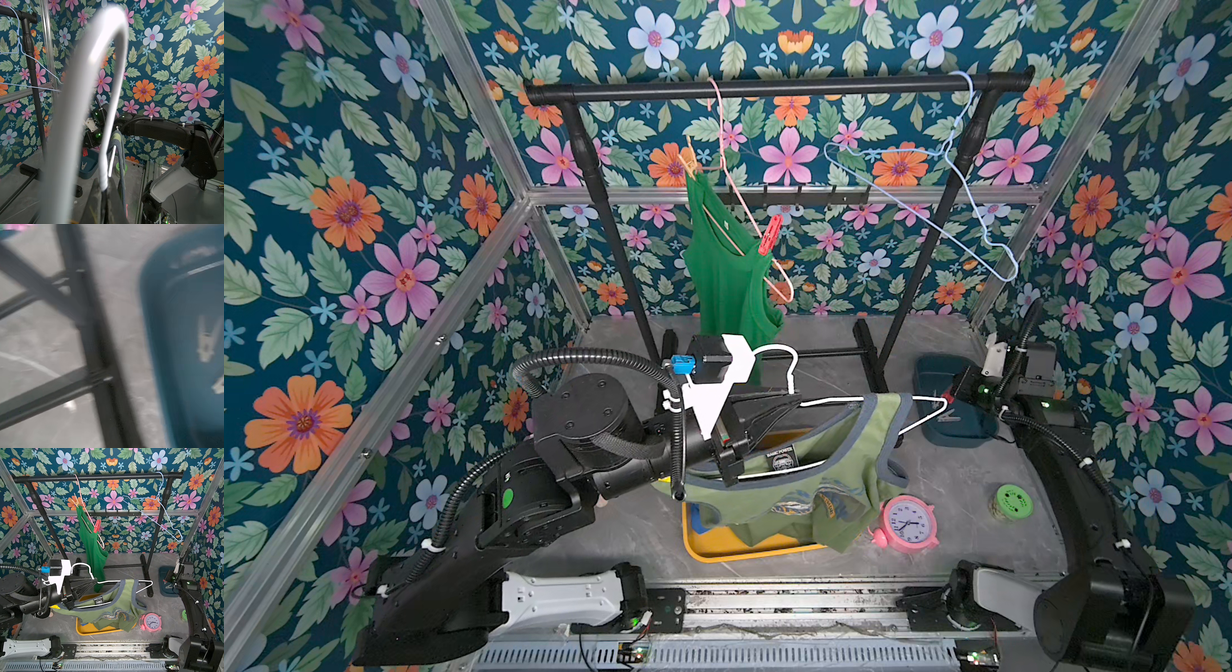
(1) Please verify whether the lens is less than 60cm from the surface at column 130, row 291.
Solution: Yes.
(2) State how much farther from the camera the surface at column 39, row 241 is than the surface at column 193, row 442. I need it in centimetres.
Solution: 19.7cm behind.
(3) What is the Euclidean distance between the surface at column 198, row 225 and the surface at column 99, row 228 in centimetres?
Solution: 16.3cm
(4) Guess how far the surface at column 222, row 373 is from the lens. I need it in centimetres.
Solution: It's roughly 29.3cm from the lens.
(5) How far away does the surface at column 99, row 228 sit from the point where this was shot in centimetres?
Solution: I'd say 42.7cm.
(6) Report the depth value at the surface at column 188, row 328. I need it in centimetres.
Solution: Approximately 31.9cm.
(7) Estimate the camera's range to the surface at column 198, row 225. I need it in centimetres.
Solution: The depth is 36.1cm.
